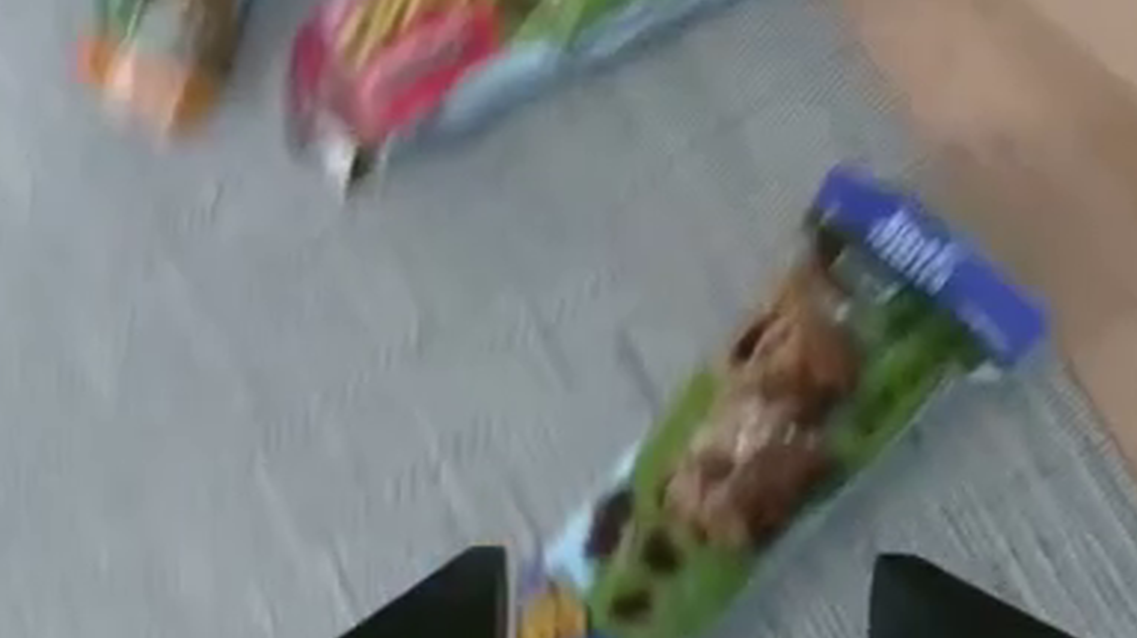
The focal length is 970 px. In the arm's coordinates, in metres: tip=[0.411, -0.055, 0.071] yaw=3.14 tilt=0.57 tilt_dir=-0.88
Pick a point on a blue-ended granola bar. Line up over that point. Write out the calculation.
Blue-ended granola bar: pixel (761, 443)
Spot straight below the gripper: (826, 568)
Offset right in the image ≈ -0.007 m
Offset up in the image ≈ 0.022 m
Image right, in the arm's axes = (cos(yaw), sin(yaw)) = (cos(3.14), sin(3.14)) = (-1.000, 0.002)
Image up, in the arm's axes = (-sin(yaw), cos(yaw)) = (-0.002, -1.000)
Move = offset right × image right + offset up × image up = -0.007 × (-1.000, 0.002) + 0.022 × (-0.002, -1.000) = (0.007, -0.022) m
Goal = tip + move = (0.411, -0.055) + (0.007, -0.022) = (0.418, -0.077) m
Distance to move = √(0.007² + (-0.022)²) = 0.023 m
Lined up already (within 0.02 m)? 0.023 ≥ 0.02, so no
